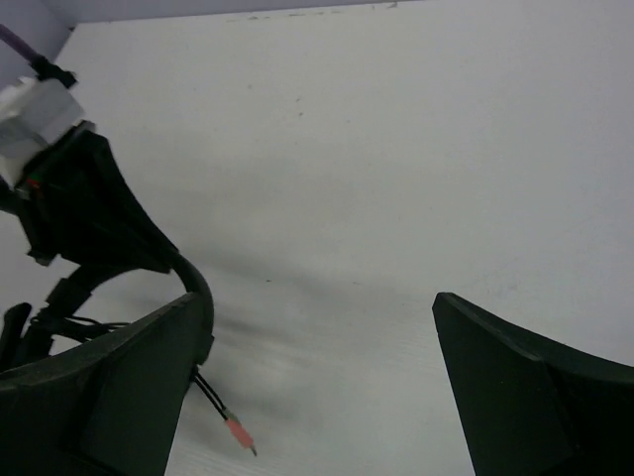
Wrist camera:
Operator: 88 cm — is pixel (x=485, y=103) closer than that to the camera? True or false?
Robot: true
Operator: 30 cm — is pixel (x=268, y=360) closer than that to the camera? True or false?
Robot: false
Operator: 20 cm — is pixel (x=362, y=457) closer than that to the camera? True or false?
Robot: false
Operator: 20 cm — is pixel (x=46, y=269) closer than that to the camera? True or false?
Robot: false
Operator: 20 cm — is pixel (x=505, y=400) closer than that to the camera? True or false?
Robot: true
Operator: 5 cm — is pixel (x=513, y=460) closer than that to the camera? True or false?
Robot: false
